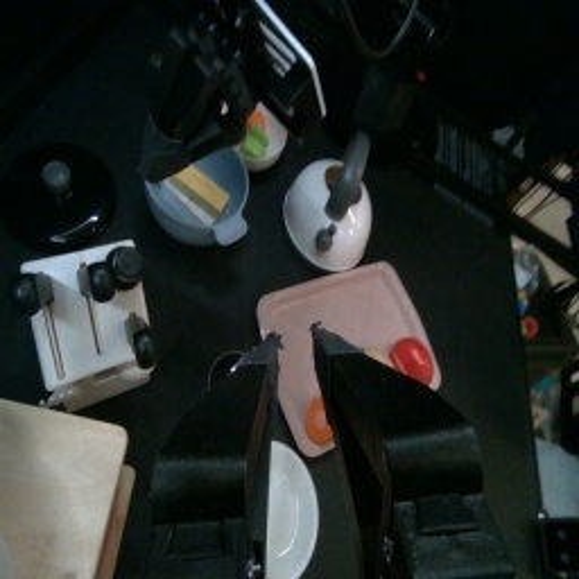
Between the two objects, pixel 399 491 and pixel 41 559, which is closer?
pixel 399 491

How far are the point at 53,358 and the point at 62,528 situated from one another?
84mm

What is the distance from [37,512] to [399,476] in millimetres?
225

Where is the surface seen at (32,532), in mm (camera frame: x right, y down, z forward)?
(-146, 102, 199)

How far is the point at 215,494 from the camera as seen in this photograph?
7.0 centimetres

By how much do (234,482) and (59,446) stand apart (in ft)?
0.672

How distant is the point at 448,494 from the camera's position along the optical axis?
0.072m

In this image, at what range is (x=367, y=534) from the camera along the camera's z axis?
0.101 m

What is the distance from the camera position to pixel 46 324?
0.789 feet

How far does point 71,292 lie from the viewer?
0.249 m

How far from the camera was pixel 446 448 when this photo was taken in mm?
72

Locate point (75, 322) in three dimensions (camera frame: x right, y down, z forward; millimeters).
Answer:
(-152, 16, 249)

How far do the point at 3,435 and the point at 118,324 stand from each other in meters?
0.082

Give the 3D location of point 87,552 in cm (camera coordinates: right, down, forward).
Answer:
(-11.8, 11.3, 20.3)

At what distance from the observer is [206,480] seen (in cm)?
7.1

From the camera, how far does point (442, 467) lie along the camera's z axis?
0.235 feet

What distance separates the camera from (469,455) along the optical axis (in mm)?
72

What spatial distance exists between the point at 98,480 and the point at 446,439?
0.725ft
